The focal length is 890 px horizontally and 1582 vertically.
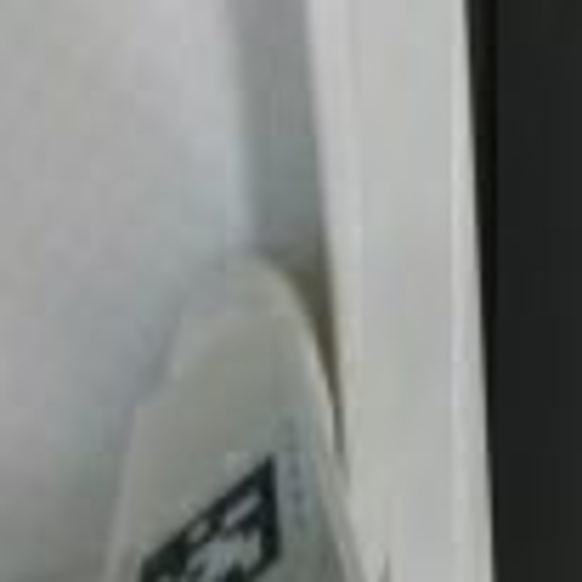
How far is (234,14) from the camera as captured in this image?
0.184 m

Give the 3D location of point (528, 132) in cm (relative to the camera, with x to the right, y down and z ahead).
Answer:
(5.2, -1.9, 19.4)

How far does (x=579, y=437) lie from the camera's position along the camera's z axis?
8.06 inches

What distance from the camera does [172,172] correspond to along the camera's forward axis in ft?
0.616

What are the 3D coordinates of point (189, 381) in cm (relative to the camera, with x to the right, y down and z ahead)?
(-1.8, 0.9, 15.7)

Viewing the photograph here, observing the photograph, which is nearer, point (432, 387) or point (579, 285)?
point (432, 387)

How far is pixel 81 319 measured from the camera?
19.1 centimetres

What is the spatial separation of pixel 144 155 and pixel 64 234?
19 mm

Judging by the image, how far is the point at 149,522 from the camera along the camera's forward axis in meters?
0.127

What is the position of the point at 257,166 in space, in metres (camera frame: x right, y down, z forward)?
(-0.007, -0.015, 0.189)

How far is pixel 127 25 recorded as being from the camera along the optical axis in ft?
0.601

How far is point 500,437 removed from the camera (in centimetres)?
20.4

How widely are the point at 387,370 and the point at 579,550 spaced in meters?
0.068

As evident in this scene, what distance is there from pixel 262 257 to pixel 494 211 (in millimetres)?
51

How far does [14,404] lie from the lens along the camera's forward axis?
0.634ft

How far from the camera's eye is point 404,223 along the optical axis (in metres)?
0.168

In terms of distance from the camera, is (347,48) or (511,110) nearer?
(347,48)

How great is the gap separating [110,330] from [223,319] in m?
0.033

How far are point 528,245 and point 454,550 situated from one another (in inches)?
1.75
